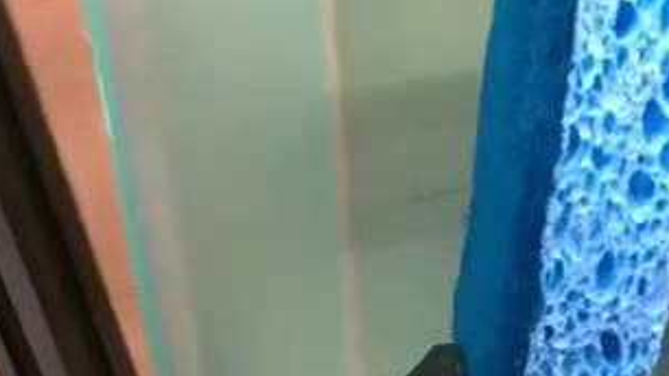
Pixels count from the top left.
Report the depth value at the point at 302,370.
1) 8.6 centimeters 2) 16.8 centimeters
2)
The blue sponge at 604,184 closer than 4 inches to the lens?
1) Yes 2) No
1)
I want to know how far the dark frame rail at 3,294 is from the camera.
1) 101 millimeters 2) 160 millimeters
2)
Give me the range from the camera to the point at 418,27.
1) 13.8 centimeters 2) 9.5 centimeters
1)
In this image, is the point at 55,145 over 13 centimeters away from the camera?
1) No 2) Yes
2)
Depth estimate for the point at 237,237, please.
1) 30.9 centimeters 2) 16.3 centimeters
2)
